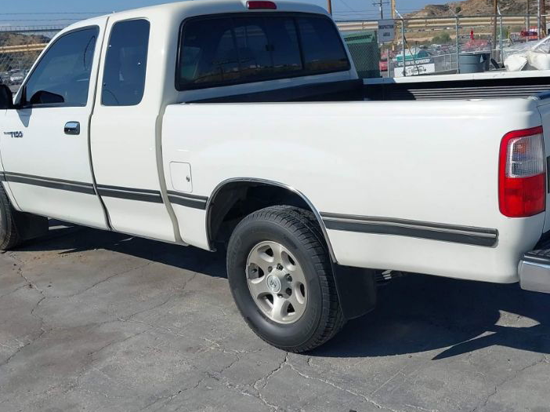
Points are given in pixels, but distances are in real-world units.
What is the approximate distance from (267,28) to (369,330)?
233cm

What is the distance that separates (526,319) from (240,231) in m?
1.91

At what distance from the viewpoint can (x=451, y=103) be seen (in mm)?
3070

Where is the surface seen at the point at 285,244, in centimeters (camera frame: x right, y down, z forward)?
(6, 21, 386)

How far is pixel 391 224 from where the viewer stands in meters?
3.40

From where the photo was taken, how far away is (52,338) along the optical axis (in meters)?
4.70

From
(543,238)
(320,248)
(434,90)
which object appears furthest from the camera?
(434,90)

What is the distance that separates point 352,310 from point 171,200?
4.80 feet

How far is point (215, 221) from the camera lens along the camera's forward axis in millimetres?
4384

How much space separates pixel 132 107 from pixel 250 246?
1325mm

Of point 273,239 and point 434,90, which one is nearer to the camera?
point 273,239

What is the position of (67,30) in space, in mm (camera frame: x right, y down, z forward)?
(-1580, -1343, 5433)

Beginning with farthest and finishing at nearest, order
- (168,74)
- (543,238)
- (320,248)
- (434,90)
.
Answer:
1. (434,90)
2. (168,74)
3. (320,248)
4. (543,238)

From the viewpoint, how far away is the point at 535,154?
2980 mm

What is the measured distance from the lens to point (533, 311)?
4462mm

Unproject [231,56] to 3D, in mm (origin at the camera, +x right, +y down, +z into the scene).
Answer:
(-303, -1051, 4902)

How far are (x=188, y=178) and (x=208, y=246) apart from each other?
0.45 m

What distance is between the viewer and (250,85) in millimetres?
4961

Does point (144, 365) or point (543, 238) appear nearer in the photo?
point (543, 238)

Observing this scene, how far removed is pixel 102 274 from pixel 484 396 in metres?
3.50

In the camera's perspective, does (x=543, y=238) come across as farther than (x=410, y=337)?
No

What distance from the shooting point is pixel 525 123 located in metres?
2.91

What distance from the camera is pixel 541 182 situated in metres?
3.03
